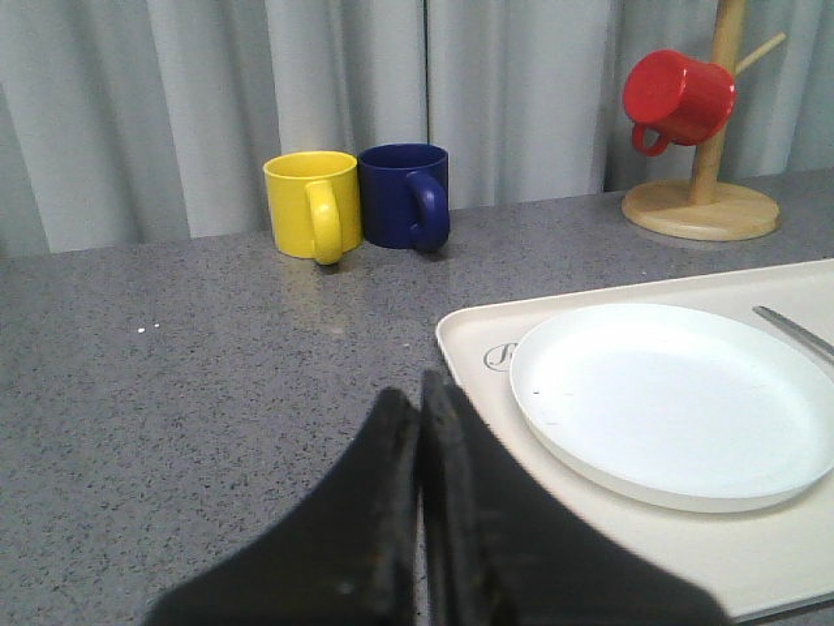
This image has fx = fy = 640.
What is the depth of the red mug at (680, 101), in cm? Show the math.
True size: about 8.6 cm
Endpoints: (669, 49), (690, 143)
Size in the image = sqrt((690 - 669)^2 + (143 - 49)^2) = 96 px
Depth = focal length * true size / size in the image = 640 * 8.6 / 96 = 57.3 cm
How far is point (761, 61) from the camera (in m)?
0.709
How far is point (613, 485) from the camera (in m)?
0.330
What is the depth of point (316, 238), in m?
0.560
